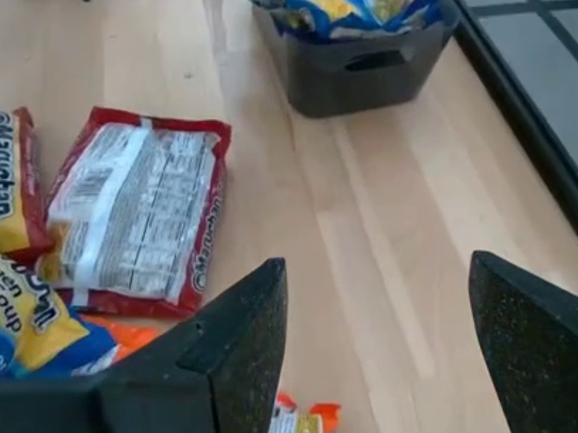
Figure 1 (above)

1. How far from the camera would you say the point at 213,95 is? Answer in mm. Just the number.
396
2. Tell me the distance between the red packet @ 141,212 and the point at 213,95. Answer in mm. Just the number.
141
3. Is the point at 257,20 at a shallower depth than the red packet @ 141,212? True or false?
false
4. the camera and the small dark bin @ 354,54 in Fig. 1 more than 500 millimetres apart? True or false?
false
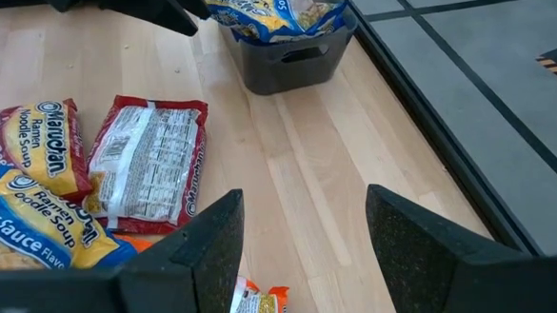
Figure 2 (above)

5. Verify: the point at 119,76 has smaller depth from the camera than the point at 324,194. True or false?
false
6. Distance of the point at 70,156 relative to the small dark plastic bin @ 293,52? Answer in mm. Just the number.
247
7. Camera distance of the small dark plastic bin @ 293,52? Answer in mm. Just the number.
338
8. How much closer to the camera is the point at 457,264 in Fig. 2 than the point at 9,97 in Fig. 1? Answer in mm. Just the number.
327
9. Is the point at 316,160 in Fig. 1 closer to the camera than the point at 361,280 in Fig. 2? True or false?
false
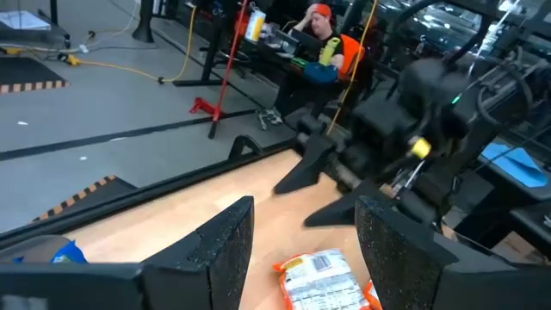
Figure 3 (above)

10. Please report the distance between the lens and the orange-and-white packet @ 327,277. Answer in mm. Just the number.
415
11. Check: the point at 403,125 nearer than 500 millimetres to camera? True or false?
true
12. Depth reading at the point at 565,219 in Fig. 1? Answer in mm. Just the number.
338
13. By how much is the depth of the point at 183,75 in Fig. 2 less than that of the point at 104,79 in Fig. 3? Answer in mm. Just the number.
1995
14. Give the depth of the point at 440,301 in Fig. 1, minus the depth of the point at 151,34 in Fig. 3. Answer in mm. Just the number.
-3235
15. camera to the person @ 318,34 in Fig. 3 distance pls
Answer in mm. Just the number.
2411
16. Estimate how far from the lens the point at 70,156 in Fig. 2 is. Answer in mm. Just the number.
286
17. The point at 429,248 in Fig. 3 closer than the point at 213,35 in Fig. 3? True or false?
true
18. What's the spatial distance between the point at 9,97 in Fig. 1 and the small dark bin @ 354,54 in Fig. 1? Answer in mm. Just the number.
280
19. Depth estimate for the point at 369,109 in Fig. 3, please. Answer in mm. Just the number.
279
